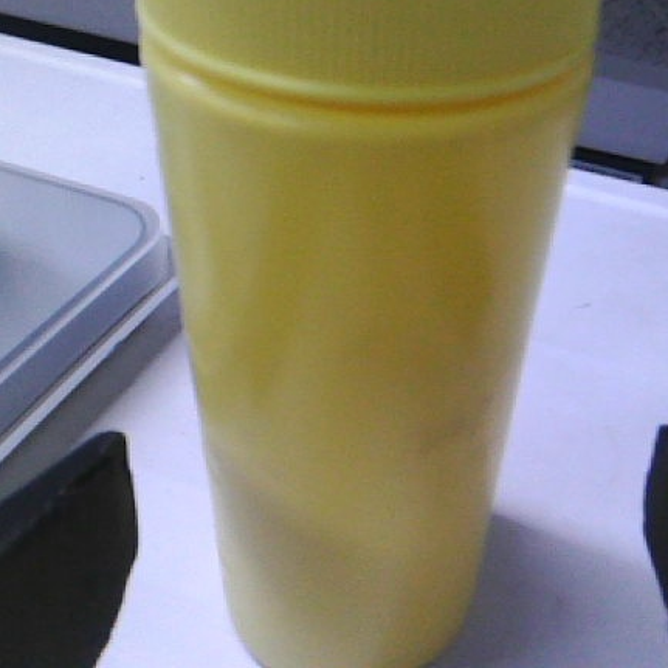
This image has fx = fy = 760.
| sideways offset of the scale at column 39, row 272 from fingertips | Left: 109mm. |
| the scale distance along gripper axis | 116mm. |
